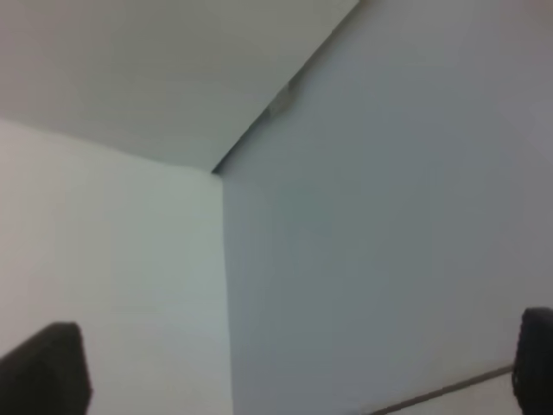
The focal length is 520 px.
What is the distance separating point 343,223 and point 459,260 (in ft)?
0.486

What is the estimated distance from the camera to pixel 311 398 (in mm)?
533

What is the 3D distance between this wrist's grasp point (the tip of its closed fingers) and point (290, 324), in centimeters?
47.5

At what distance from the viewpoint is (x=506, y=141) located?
400 mm

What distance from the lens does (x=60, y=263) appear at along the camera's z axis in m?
0.604

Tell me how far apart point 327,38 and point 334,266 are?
0.899 ft

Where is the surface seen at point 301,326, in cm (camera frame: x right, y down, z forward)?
(2.4, 12.7, 56.8)

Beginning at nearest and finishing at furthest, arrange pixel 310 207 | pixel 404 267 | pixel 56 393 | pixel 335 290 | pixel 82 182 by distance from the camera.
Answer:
pixel 56 393, pixel 404 267, pixel 335 290, pixel 310 207, pixel 82 182

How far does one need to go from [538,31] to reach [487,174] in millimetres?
111

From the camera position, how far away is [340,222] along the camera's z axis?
0.546m

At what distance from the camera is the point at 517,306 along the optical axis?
1.213ft

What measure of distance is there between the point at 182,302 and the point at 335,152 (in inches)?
10.69

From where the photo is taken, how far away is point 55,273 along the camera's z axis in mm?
596

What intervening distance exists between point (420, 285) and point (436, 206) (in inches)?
2.68

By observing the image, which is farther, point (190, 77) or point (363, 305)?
point (190, 77)

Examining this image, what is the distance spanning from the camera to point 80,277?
1.998 feet

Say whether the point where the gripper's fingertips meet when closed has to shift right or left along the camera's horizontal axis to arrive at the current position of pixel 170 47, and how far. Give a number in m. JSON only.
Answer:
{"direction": "left", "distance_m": 0.118}

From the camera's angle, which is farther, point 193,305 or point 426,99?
point 193,305

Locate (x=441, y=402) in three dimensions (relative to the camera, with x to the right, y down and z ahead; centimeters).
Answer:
(12.5, 14.9, 40.8)

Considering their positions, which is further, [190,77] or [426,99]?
[190,77]

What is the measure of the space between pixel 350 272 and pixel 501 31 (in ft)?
0.817

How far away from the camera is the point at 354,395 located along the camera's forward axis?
1.584 ft

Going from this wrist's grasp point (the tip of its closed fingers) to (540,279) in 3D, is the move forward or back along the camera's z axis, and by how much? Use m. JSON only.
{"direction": "forward", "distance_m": 0.240}

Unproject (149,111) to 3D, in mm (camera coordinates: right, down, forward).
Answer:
(-161, -121, 657)

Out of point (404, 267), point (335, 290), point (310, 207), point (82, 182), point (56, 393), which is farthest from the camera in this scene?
point (82, 182)

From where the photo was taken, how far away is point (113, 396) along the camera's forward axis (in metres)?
0.565

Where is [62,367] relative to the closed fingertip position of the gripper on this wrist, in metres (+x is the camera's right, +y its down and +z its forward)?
(-0.046, 0.002, -0.013)
